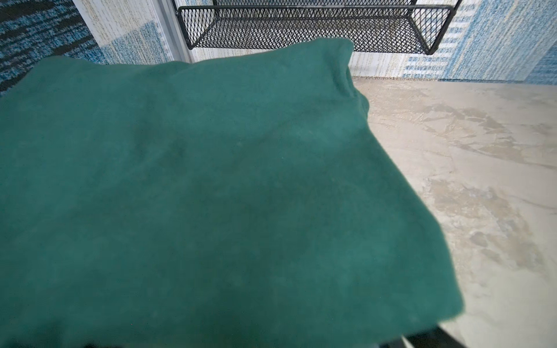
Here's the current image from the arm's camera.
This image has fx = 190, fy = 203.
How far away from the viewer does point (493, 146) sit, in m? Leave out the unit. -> 0.242
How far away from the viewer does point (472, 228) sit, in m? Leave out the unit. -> 0.180
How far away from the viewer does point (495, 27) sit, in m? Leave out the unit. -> 0.304
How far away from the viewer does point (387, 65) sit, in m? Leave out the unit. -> 0.369
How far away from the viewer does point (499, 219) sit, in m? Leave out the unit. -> 0.184
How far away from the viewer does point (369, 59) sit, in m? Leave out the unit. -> 0.369
